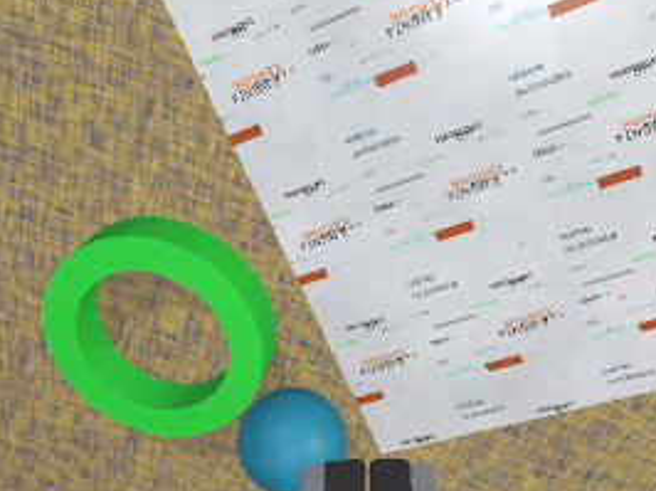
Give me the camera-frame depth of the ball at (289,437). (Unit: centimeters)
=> 35
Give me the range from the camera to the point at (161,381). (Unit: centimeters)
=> 41
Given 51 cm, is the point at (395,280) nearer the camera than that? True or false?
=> True
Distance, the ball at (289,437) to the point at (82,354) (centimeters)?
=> 11
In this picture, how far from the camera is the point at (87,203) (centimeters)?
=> 38
